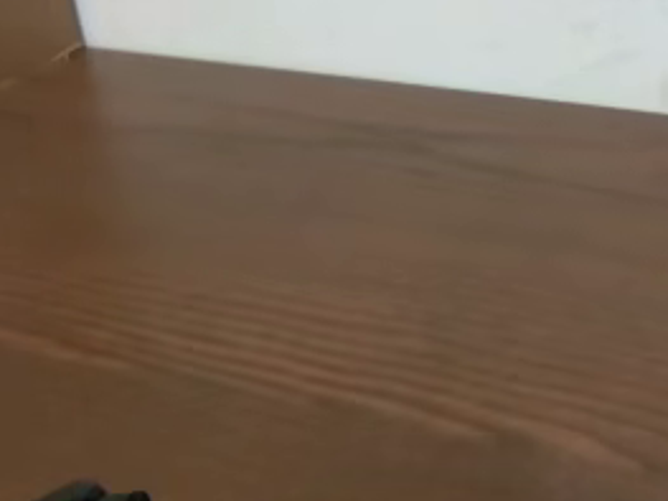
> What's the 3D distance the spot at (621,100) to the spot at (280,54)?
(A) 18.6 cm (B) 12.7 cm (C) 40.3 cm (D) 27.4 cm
D
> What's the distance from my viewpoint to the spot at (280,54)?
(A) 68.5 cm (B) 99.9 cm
A
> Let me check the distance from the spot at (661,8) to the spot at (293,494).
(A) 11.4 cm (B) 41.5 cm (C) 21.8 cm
B
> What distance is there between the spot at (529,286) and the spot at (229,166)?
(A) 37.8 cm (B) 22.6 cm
B
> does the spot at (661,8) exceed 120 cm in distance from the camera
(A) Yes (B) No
B
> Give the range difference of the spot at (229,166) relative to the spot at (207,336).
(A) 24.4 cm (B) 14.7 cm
B
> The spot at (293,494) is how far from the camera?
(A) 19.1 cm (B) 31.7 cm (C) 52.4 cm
B
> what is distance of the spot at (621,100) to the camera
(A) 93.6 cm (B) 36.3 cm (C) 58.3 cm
C
